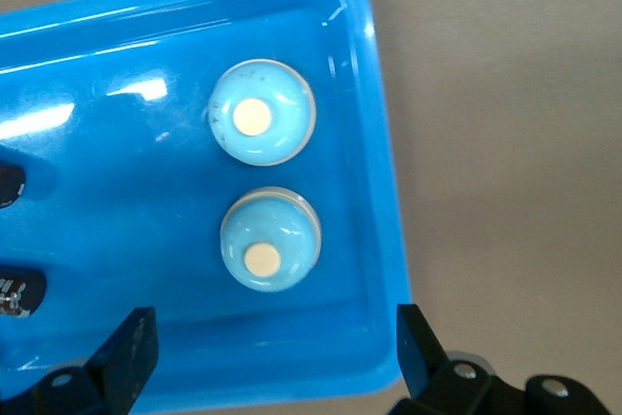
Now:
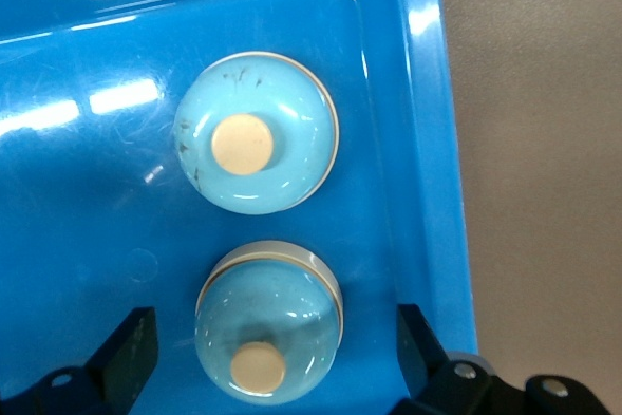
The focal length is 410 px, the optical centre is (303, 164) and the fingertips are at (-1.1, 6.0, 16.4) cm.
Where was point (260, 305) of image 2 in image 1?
[264, 222]
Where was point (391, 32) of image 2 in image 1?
[345, 47]
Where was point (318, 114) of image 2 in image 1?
[300, 100]
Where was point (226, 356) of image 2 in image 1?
[242, 253]
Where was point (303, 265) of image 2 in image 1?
[293, 201]
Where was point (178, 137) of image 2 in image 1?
[212, 114]
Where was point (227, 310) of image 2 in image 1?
[242, 226]
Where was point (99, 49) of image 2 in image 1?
[157, 57]
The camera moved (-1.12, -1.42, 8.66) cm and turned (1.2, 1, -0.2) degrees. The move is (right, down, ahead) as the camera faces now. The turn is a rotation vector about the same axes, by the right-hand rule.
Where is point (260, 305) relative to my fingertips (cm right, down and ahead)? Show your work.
Match in image 1: (264, 222)
Lens distortion: small
Corrected for the turn = (264, 222) rotated by (-1.2, -1, 0.2) degrees = (256, 231)
Disparity in y = 231 - 305 = -74 px
Pixels from centre = 231 - 164 = 67 px
Depth = (focal length * move down - pixels from centre * move ahead) / disparity = (410 * (-1.42) - 67 * 8.66) / (-74) = (-582.2 - 580.22) / (-74) = -1162.42 / (-74) = 15.7 cm
Right of the camera = (x - centre x) * depth / focal length = (260 - 303) * 15.7 / 410 = -1.6 cm
Down from the camera = (y - centre y) * depth / focal length = (305 - 164) * 15.7 / 410 = 5.4 cm
From the fingertips = (right, down, depth) - fingertips = (-1.6, 5.4, 15.7) - (-1.1, 6.0, 16.4) = (-0.5, -0.6, -0.7) cm
Between the fingers? yes
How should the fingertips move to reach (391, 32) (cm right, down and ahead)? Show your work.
Match in image 1: (345, 47)
Lens distortion: small
Corrected for the turn = (345, 47) rotated by (-1.2, -1, 0.2) degrees = (338, 57)
Disparity in x = 338 - 391 = -53 px
Pixels from centre = 338 - 303 = 35 px
Depth = (focal length * move right - pixels from centre * move ahead) / disparity = (410 * (-1.12) - 35 * 8.66) / (-53) = (-459.2 - 303.1) / (-53) = -762.3 / (-53) = 14.4 cm
Right of the camera = (x - centre x) * depth / focal length = (391 - 303) * 14.4 / 410 = 3.1 cm
Down from the camera = (y - centre y) * depth / focal length = (32 - 164) * 14.4 / 410 = -4.6 cm
From the fingertips = (right, down, depth) - fingertips = (3.1, -4.6, 14.4) - (-1.1, 6.0, 16.4) = (4.2, -10.6, -2.0) cm
Between the fingers? no
